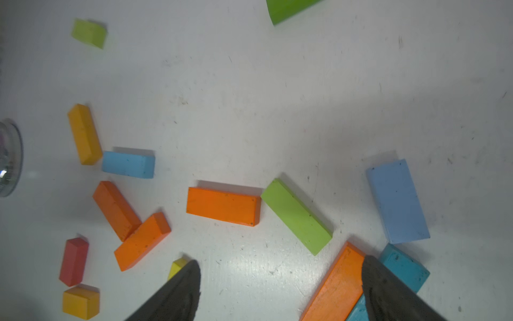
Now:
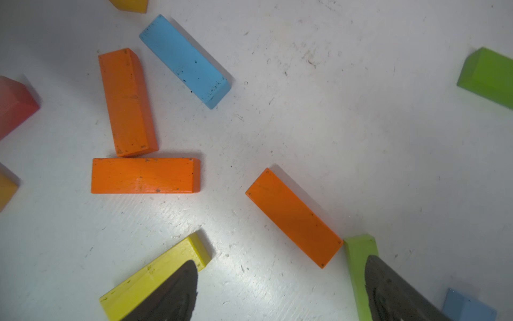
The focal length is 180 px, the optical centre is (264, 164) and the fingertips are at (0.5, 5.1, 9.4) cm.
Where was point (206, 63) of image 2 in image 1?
[133, 156]
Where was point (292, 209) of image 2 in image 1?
[214, 201]
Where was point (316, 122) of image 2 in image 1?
[206, 134]
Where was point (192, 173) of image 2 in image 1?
[156, 222]
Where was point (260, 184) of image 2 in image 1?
[190, 200]
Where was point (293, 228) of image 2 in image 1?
[222, 212]
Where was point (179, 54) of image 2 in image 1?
[120, 163]
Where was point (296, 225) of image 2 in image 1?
[222, 209]
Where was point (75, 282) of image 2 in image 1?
out of view
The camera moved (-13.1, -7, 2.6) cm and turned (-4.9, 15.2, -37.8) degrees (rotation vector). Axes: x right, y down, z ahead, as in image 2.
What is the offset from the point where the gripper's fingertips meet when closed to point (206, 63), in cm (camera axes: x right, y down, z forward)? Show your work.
Same point in image 1: (133, 156)
Lens distortion: small
Without the rotation = (133, 156) rotated by (4.9, -15.2, 37.8) degrees = (90, 16)
Shift in x = 90 - 206 = -116 px
Pixels from centre = 90 - 264 = -174 px
Depth = (focal length * move right - pixels from centre * move ahead) / shift = (180 * (-13.1) - (-174) * 2.6) / (-116) = (-2358 - (-452.4)) / (-116) = -1905.6 / (-116) = 16.4 cm
Right of the camera ~ -5.3 cm
Down from the camera ~ -8.6 cm
From the fingertips = (right, down, depth) - fingertips = (-5.3, -8.6, 16.4) - (0.5, 5.1, 9.4) = (-5.8, -13.7, 7.0) cm
Is that point where the fingertips would close? no
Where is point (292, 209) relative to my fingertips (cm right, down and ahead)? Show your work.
Same point in image 1: (214, 201)
Lens distortion: small
Without the rotation = (214, 201) rotated by (4.9, -15.2, 37.8) degrees = (152, 130)
Shift in x = 152 - 292 = -140 px
Pixels from centre = 152 - 264 = -112 px
Depth = (focal length * move right - pixels from centre * move ahead) / shift = (180 * (-13.1) - (-112) * 2.6) / (-140) = (-2358 - (-291.2)) / (-140) = -2066.8 / (-140) = 14.8 cm
Right of the camera ~ 2.3 cm
Down from the camera ~ 3.4 cm
From the fingertips = (right, down, depth) - fingertips = (2.3, 3.4, 14.8) - (0.5, 5.1, 9.4) = (1.8, -1.7, 5.4) cm
Is that point where the fingertips would close? no
